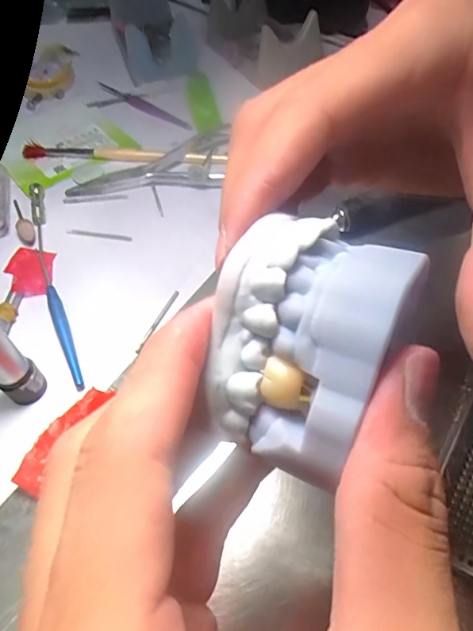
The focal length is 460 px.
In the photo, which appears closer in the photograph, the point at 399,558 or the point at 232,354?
the point at 399,558

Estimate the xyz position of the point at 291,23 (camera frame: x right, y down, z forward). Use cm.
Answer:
(5.4, -28.3, 44.8)

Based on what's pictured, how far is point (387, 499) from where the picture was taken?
82 millimetres

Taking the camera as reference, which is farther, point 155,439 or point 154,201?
point 154,201

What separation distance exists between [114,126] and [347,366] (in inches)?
13.23

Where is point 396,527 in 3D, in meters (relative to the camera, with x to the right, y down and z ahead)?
(0.028, 0.037, 0.081)

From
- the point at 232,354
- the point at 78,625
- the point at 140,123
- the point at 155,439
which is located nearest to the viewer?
the point at 78,625

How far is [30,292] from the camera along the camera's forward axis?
0.881ft

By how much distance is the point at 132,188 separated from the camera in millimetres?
319

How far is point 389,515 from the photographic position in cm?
8.1

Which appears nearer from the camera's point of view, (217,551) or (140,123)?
(217,551)

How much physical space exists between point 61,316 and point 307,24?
0.316m

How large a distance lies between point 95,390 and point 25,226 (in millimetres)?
128

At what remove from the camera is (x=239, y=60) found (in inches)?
16.55

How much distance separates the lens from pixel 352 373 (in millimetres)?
93

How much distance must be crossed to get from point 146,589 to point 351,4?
535mm

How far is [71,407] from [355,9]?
458mm

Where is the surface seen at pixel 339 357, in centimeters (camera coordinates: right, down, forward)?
(2.1, 0.9, 9.5)

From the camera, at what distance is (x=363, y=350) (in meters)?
0.093

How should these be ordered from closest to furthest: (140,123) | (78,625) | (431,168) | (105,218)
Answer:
(78,625), (431,168), (105,218), (140,123)

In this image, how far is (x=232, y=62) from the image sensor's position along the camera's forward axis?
0.426m

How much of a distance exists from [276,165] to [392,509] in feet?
0.269

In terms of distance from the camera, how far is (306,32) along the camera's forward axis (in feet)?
1.257
